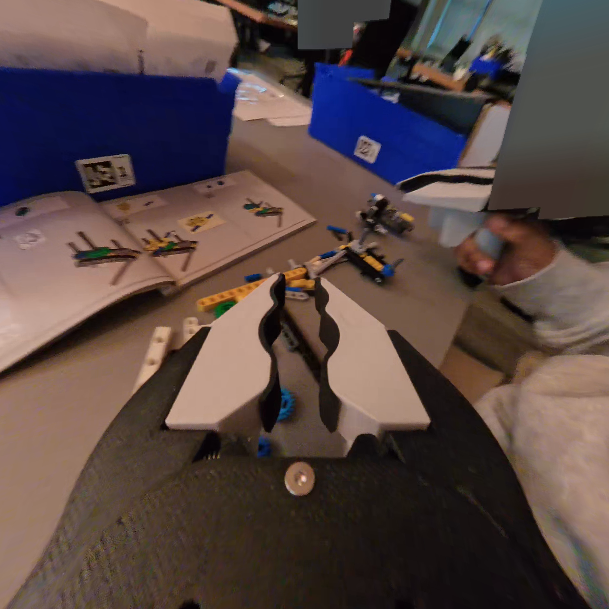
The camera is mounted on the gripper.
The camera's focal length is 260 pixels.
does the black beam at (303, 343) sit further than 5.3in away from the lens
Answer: Yep.
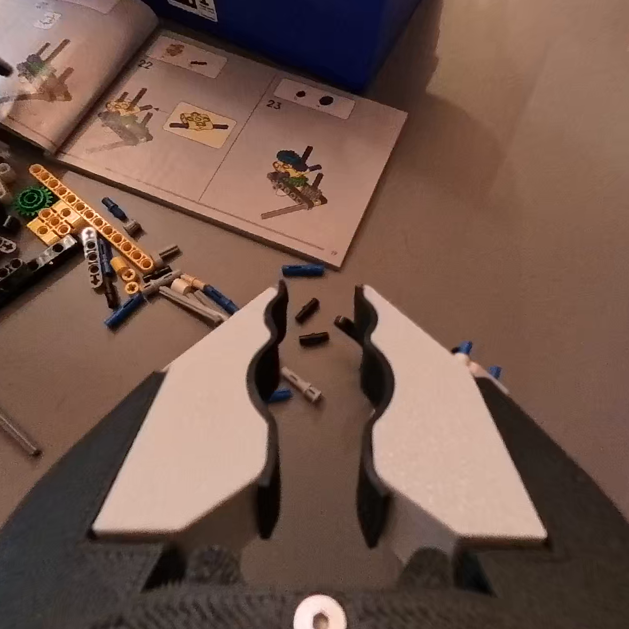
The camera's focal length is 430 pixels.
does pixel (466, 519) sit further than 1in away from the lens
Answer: Yep.
